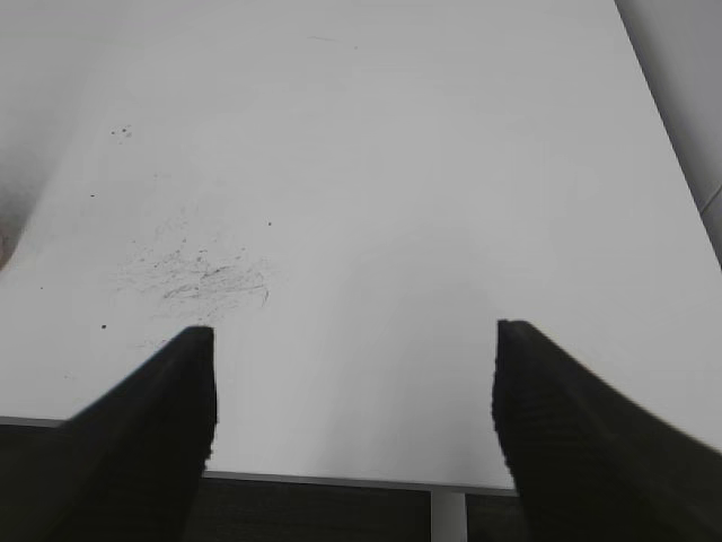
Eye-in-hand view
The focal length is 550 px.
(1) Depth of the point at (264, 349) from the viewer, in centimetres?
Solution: The point at (264, 349) sits about 36.7 cm away.
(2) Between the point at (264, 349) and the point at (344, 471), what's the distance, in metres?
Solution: Just about 0.094 m.
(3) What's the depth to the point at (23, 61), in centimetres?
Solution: The camera is 53.7 cm from the point at (23, 61).
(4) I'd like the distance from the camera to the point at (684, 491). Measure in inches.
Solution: Depth: 2.5 in.
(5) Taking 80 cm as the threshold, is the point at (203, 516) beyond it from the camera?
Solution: Yes.
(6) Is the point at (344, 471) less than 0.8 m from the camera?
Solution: Yes.
